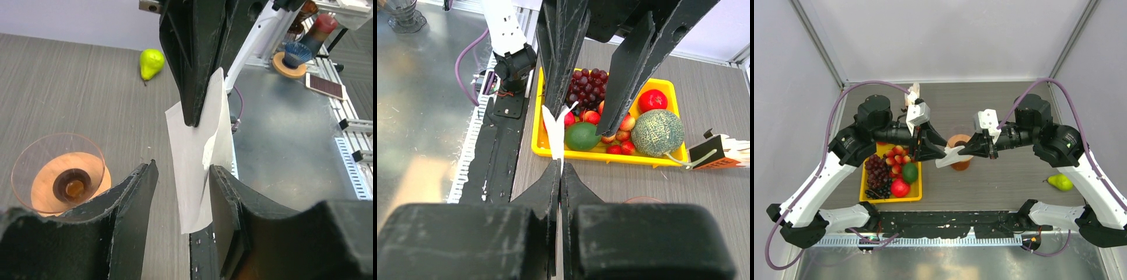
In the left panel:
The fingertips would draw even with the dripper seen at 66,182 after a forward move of 0.107 m.
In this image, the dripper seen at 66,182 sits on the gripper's left.
